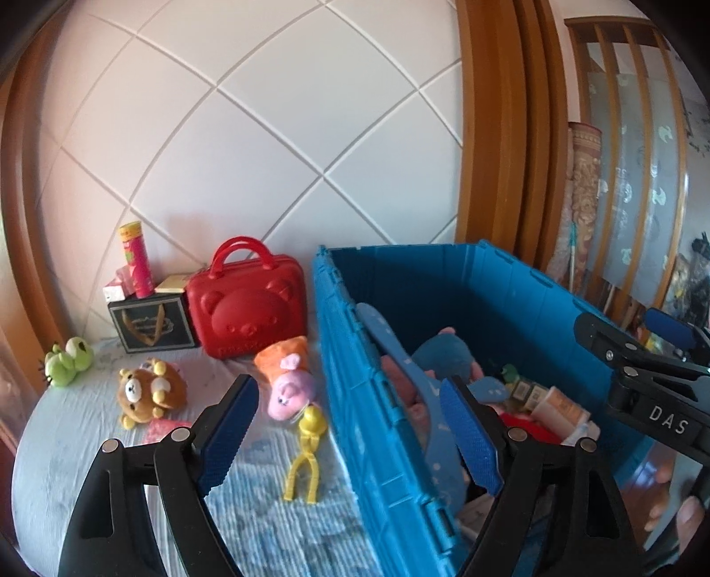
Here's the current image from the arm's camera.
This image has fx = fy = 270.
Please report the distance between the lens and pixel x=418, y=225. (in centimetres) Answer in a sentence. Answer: Seen from the camera, pixel x=418, y=225 lies at a depth of 84 cm.
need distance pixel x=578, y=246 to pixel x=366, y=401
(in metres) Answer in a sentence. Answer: A straight line from pixel x=578, y=246 to pixel x=366, y=401 would be 1.25 m long.
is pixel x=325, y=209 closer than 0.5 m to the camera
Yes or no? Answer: No.
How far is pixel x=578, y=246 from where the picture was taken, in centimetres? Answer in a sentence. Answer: The estimated depth of pixel x=578, y=246 from the camera is 88 cm.
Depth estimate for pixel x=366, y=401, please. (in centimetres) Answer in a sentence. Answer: The distance between the lens and pixel x=366, y=401 is 21 cm.
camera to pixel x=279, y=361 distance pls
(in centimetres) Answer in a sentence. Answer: Measured from the camera, pixel x=279, y=361 is 54 cm away.
